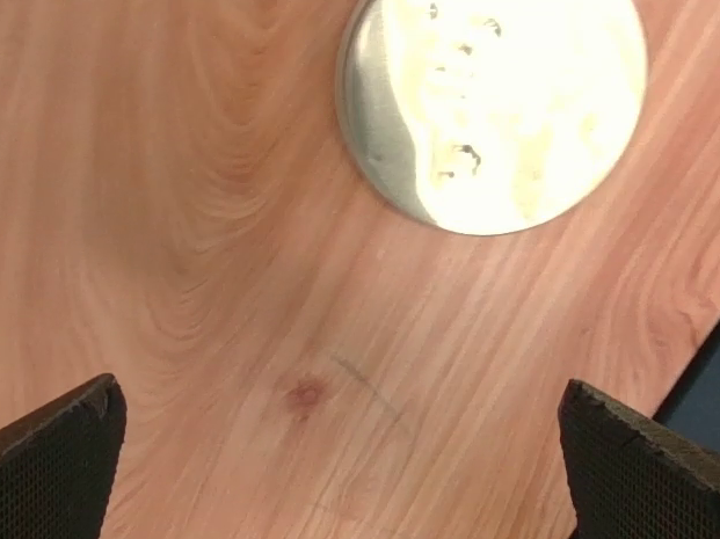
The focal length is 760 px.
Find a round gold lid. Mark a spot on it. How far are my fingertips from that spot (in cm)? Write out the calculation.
Where the fingertips would meet: pixel (339, 402), depth ≈ 14.9 cm
Round gold lid: pixel (493, 77), depth ≈ 20.1 cm
Forward = object depth - fingertip depth = 20.1 - 14.9 = 5.2 cm
Right of the fingertips ≈ 4.1 cm
Down from the fingertips ≈ -8.0 cm
Distance = √(forward² + right² + down²) = √(5.2² + 4.1² + (-8.0)²) = 10.4 cm
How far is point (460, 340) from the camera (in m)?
0.248
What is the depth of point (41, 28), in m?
0.202
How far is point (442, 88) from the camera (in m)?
0.201
